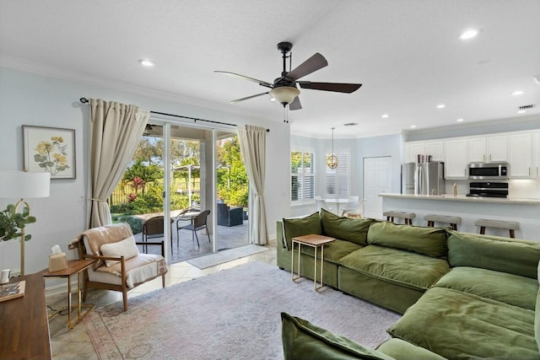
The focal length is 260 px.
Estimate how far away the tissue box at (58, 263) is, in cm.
256.6
